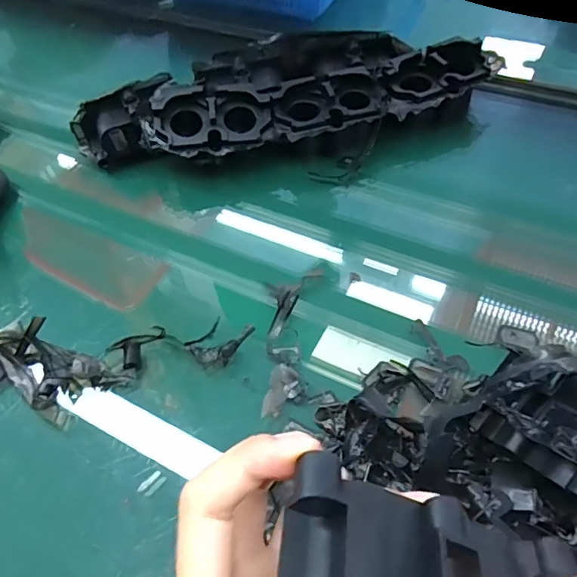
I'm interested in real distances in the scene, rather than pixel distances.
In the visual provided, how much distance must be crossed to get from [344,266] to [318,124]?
90.0cm

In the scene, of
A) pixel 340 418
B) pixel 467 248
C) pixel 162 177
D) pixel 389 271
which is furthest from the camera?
pixel 389 271

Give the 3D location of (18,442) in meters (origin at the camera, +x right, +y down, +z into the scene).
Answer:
(-0.172, 0.099, 0.316)

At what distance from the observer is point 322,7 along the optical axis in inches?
22.37

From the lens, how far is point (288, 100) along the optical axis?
432 millimetres

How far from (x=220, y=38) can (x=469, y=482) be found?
64.3 centimetres

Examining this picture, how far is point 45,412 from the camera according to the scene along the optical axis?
324 millimetres

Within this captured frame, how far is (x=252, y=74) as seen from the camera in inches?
17.88

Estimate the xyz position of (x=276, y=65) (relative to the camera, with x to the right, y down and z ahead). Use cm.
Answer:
(-1.2, -21.0, 46.5)

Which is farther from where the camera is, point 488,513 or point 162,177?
point 162,177

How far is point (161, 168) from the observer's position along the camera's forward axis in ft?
1.570

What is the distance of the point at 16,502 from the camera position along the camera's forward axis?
296 millimetres

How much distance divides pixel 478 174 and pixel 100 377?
0.644 m

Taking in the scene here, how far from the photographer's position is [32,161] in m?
1.161

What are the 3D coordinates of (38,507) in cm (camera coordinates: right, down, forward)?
(-14.9, 13.1, 29.4)

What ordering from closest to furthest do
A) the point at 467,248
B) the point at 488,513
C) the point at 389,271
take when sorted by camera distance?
the point at 488,513, the point at 467,248, the point at 389,271

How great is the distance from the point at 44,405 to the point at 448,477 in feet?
0.819

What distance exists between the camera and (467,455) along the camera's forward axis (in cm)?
26.1

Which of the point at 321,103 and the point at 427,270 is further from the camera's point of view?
the point at 427,270

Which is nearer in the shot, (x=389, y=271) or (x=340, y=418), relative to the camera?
(x=340, y=418)

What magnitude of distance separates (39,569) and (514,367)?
0.283 m

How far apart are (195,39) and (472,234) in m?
0.511

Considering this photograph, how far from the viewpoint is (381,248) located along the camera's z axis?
0.832 m
